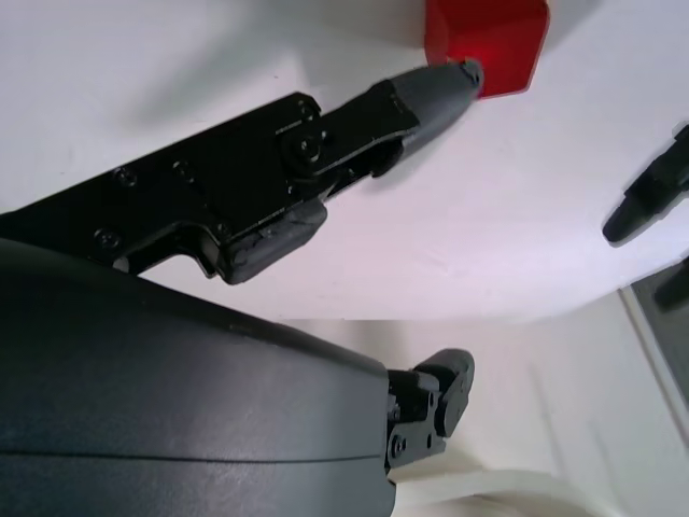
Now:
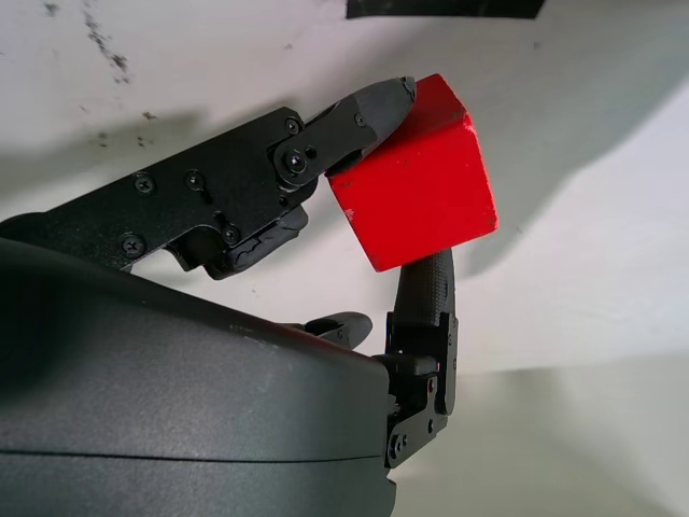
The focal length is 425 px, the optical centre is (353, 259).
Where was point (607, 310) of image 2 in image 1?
[463, 265]
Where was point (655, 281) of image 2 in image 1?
[507, 237]
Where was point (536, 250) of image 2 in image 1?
[411, 177]
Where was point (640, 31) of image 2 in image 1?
out of view
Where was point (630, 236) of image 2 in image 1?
[496, 178]
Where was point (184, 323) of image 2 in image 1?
on the gripper
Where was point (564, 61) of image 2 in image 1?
out of view
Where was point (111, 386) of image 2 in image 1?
on the gripper
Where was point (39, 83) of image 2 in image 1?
out of view
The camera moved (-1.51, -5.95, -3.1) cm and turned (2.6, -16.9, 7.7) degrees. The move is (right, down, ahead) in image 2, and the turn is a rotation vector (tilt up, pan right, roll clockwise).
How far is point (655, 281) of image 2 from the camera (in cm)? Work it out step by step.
In image 1: (507, 237)
Lens distortion: small
Without the rotation = (507, 237) rotated by (-2.6, 16.9, -7.7) degrees = (666, 221)
Shift in y = 221 - 281 = -60 px
Pixels from centre = 221 - 259 = -38 px
Depth = (focal length × move down - pixels from centre × move ahead) / shift = (425 × (-5.95) - (-38) × (-3.1)) / (-60) = (-2528.75 - 117.8) / (-60) = -2646.55 / (-60) = 44.1 cm
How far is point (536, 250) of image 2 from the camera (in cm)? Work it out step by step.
In image 1: (411, 177)
Lens distortion: small
Without the rotation = (411, 177) rotated by (-2.6, 16.9, -7.7) degrees = (535, 174)
Shift in y = 174 - 250 = -76 px
Pixels from centre = 174 - 259 = -85 px
Depth = (focal length × move down - pixels from centre × move ahead) / shift = (425 × (-5.95) - (-85) × (-3.1)) / (-76) = (-2528.75 - 263.5) / (-76) = -2792.25 / (-76) = 36.7 cm
